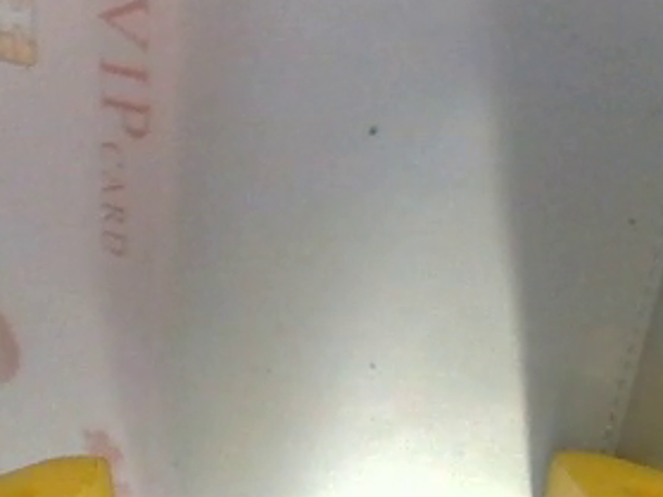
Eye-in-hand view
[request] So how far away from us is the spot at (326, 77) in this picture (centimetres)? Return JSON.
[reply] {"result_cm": 8.9}
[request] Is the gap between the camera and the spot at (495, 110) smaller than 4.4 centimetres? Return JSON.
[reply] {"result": false}
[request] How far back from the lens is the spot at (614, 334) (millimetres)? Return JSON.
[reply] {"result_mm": 88}
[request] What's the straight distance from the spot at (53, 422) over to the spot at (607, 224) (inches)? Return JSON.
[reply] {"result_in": 3.2}
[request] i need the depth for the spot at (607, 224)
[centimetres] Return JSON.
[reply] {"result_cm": 8.4}
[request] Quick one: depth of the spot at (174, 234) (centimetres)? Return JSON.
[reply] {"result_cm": 10.7}
